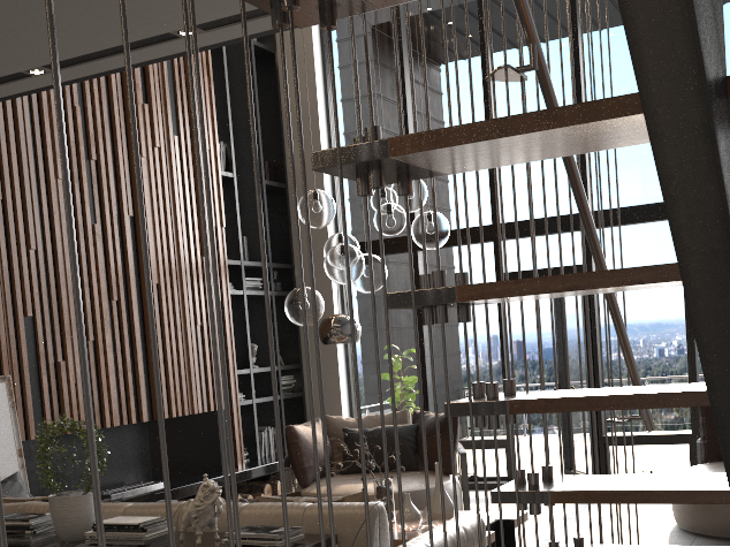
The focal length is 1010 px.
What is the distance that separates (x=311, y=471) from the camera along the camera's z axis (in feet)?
25.7

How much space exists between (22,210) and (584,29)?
531 cm

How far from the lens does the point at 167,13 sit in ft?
11.9

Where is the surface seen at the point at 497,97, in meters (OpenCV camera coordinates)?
(1.26, -1.64, 9.87)

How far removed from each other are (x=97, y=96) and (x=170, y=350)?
2.04 m

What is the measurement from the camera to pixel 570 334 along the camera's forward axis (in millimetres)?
9889

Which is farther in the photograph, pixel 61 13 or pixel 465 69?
pixel 465 69

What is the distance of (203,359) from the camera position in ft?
28.3

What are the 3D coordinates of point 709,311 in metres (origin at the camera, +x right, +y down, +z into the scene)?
(0.49, 0.06, 1.45)

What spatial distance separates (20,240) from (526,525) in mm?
4206

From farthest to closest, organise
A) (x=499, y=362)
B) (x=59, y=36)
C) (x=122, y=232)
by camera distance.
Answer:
(x=499, y=362), (x=122, y=232), (x=59, y=36)

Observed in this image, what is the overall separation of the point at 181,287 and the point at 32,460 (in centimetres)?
218

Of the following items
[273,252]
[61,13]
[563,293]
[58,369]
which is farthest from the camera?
[273,252]

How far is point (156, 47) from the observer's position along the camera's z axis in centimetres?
398

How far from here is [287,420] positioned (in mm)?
10450

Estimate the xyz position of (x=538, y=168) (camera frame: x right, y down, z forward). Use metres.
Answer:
(1.62, -0.96, 9.67)

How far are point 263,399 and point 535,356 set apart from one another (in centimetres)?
1867

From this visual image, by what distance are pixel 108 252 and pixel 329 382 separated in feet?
10.8

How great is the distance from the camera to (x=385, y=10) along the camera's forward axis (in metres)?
10.4

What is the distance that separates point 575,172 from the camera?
258 centimetres

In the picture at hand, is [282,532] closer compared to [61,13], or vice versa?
[61,13]

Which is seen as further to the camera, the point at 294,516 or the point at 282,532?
the point at 294,516

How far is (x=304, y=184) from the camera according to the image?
1443 millimetres
